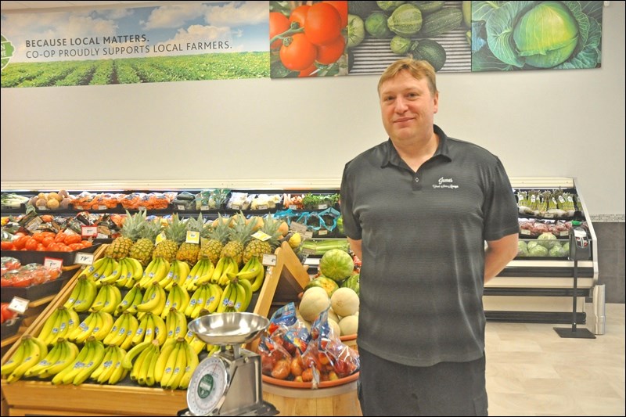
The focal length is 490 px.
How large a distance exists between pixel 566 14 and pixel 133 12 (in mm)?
5819

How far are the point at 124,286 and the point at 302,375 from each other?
126 cm

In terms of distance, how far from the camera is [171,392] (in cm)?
203

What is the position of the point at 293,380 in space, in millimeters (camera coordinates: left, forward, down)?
(79, 2008, 709)

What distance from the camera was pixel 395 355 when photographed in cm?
175

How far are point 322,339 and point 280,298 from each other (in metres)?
1.01

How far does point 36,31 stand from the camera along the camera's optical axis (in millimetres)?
6965

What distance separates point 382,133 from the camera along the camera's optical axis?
259 inches

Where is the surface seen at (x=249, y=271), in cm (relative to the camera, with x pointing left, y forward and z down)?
(34, 263, 34)

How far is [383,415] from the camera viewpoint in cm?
181

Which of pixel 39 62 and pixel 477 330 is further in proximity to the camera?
pixel 39 62

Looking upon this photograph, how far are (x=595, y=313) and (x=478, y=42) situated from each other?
3.58 metres

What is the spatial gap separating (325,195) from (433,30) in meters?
2.63

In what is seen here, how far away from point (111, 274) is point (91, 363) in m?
0.67

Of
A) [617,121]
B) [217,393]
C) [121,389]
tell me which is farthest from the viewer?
[617,121]

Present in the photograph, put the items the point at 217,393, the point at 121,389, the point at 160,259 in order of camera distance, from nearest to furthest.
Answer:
the point at 217,393
the point at 121,389
the point at 160,259

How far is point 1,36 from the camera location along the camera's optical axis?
7094 mm

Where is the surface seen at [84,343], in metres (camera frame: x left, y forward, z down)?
(1.10, 2.35, 0.65)

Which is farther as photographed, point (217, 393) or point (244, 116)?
point (244, 116)

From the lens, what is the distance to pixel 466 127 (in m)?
6.46

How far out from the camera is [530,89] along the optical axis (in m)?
6.35

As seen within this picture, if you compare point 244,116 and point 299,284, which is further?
point 244,116

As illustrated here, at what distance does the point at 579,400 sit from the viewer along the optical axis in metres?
3.56
